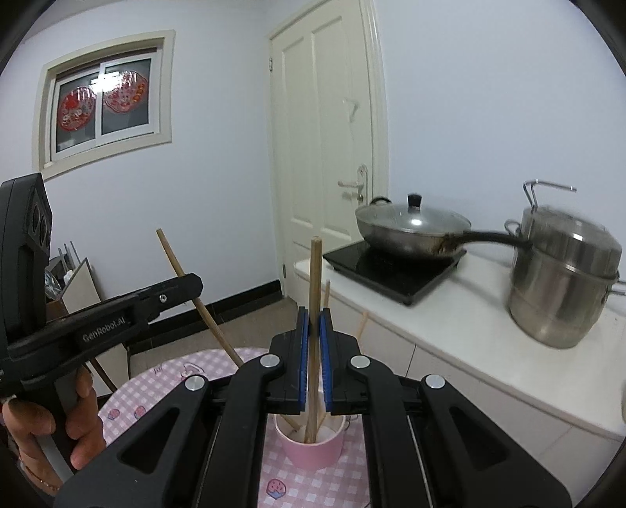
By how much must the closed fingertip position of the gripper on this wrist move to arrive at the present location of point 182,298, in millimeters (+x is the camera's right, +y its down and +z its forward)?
(-90, -6, 20)

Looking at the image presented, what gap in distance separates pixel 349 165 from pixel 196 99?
1.081 meters

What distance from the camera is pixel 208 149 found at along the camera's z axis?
1343mm

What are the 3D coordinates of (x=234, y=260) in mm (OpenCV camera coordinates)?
(-560, 45, 1686)

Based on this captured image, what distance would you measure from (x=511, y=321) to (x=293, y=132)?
138.2 cm

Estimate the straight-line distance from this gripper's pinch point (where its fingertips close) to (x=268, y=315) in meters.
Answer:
1.667

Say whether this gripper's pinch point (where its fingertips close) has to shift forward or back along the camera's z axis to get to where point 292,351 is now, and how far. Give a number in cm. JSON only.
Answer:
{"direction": "back", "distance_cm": 4.3}

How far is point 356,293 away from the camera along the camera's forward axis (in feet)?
1.752

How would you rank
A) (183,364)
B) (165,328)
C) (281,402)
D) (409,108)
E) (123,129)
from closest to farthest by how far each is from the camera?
(281,402), (183,364), (409,108), (123,129), (165,328)

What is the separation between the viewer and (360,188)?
3.368 ft

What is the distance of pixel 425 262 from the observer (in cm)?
54.1

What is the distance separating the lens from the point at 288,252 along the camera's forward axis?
172.6 cm

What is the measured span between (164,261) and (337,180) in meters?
1.195

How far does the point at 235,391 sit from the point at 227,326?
169.3cm

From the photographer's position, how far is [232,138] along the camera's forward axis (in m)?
1.410

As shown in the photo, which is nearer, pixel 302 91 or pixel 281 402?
pixel 281 402

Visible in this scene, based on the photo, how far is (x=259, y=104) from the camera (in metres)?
1.417

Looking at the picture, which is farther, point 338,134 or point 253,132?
point 253,132

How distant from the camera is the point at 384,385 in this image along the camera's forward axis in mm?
67

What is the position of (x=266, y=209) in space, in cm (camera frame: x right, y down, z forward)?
(-32.9, -32.8, 170.6)

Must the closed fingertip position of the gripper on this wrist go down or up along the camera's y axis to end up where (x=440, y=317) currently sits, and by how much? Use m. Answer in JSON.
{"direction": "down", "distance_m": 0.090}

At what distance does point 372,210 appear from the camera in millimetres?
641

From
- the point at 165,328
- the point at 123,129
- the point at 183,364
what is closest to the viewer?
the point at 183,364

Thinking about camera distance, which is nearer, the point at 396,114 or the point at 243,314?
the point at 396,114

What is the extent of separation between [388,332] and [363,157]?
775mm

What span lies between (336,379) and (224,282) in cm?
175.1

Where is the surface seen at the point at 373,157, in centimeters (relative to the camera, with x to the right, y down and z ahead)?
(25.3, -40.3, 92.3)
